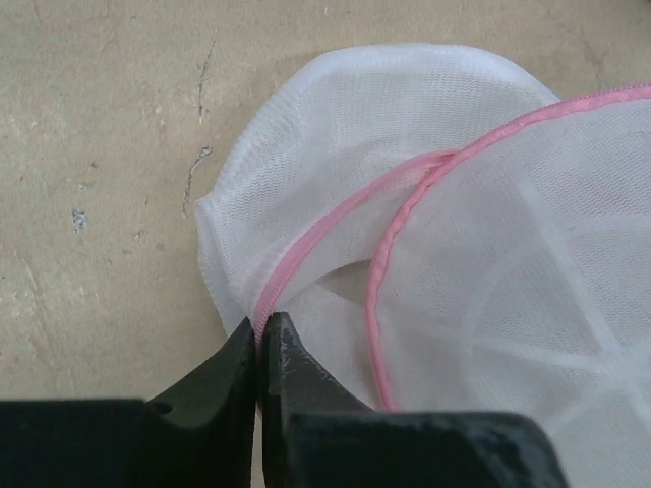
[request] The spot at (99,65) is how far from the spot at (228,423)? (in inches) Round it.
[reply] 6 in.
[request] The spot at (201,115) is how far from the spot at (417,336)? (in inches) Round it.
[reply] 5 in.
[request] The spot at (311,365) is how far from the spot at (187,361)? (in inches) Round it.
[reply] 4 in.
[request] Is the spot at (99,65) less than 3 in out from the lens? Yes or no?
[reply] No.
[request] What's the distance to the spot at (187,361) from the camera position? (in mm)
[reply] 170 mm.
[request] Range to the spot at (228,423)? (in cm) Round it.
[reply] 6 cm.
